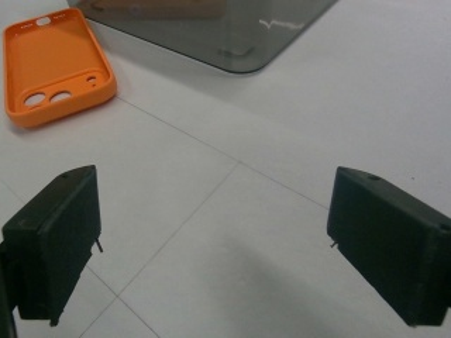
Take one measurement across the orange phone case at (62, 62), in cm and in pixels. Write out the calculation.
Physical span ≈ 7.8 cm
Edge pixels: (5, 82), (100, 49)
Span in the image = sqrt((100 - 5)^2 + (82 - 49)^2) = 101 px
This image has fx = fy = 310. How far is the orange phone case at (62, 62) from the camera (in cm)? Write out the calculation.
Depth = focal length * physical span / span in the image = 310 * 7.8 / 101 = 23.9 cm
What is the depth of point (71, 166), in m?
0.185
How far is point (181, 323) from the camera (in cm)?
12.6
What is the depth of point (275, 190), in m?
0.159
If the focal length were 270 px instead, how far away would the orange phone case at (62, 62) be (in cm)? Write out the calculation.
Depth = focal length * physical span / span in the image = 270 * 7.8 / 101 = 20.9 cm
